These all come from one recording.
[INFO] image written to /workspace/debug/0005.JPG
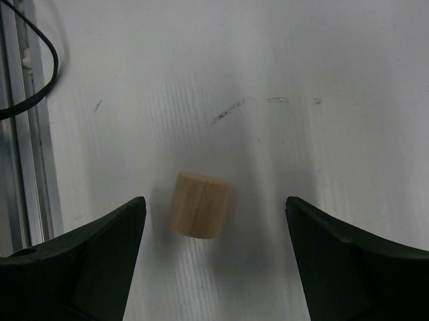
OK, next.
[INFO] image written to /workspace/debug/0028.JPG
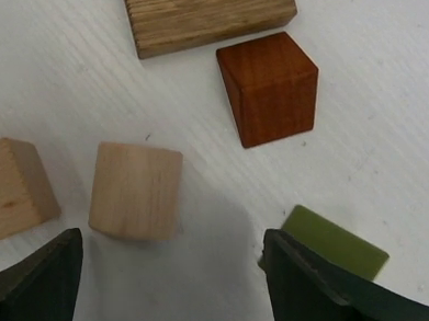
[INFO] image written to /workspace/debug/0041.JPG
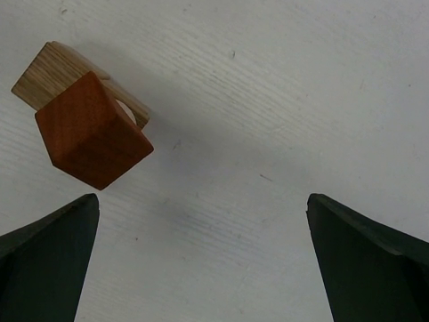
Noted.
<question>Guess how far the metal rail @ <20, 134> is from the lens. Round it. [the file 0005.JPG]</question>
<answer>17 cm.</answer>
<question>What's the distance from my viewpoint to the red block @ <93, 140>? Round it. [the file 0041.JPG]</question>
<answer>12 cm.</answer>
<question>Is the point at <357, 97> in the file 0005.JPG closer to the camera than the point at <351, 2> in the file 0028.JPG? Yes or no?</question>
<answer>Yes.</answer>
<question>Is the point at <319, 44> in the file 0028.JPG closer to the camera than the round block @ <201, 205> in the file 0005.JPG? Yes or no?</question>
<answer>No.</answer>
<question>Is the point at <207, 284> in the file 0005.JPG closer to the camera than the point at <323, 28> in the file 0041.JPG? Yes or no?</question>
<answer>Yes.</answer>
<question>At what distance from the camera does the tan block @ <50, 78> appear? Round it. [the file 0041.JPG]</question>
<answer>16 cm.</answer>
